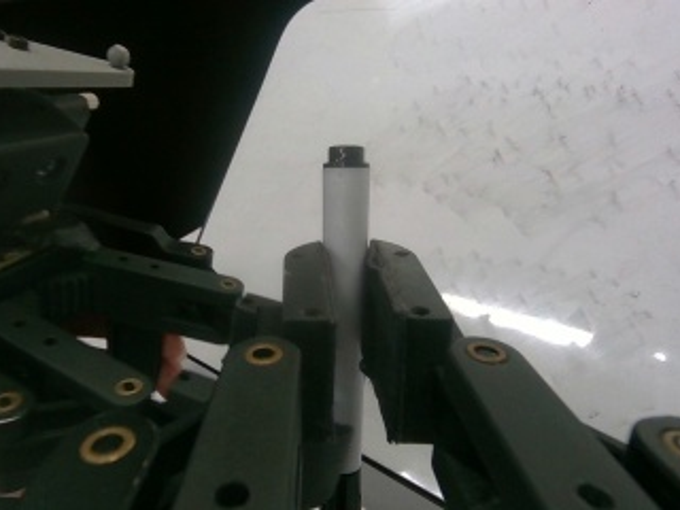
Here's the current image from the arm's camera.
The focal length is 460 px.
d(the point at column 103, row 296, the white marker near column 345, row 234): 3.6in
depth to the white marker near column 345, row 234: 3.8in
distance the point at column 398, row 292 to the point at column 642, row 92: 7.6in
